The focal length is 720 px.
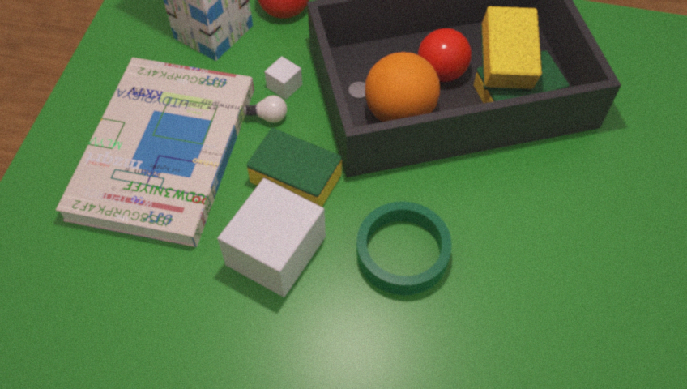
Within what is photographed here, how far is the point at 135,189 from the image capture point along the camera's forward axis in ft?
2.480

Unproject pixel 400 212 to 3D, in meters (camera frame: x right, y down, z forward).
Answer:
(0.059, 0.019, 0.747)

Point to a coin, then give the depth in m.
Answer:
[357,90], 0.852 m

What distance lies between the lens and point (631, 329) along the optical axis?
69.6 centimetres

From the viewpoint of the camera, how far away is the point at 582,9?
930 millimetres

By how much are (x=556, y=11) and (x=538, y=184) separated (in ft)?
0.730

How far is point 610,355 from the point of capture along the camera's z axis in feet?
2.239

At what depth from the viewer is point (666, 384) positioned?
66.7cm

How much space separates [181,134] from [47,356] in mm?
267

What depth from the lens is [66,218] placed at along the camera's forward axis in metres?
0.759

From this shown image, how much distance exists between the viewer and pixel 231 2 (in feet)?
2.783

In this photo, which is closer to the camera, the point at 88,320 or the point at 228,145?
the point at 88,320

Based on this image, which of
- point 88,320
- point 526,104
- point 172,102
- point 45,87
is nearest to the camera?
point 88,320

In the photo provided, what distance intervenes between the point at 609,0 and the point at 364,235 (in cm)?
169.7

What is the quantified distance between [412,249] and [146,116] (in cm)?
33.4

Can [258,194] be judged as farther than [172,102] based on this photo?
No

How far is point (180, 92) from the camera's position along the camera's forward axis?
826 mm

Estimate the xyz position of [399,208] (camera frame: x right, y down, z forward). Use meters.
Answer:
(0.058, 0.015, 0.742)

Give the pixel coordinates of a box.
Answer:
(273,237)
